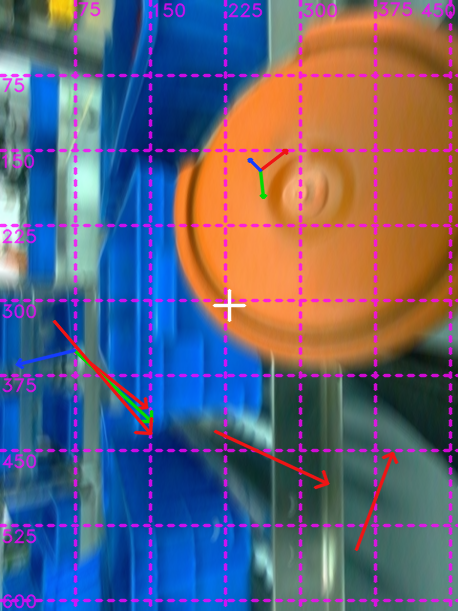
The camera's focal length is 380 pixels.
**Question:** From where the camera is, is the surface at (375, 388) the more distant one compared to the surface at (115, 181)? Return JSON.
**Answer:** {"estimate": false}

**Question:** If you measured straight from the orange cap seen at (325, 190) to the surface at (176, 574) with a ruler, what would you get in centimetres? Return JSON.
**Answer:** {"estimate_cm": 56.1}

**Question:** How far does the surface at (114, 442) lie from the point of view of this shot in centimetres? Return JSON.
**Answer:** {"estimate_cm": 83.9}

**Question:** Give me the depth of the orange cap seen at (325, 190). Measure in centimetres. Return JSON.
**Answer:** {"estimate_cm": 6.6}

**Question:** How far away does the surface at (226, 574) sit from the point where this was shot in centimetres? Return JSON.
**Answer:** {"estimate_cm": 51.3}

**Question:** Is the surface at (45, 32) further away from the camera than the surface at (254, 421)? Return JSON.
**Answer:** {"estimate": true}

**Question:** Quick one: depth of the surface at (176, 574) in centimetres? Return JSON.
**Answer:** {"estimate_cm": 48.2}

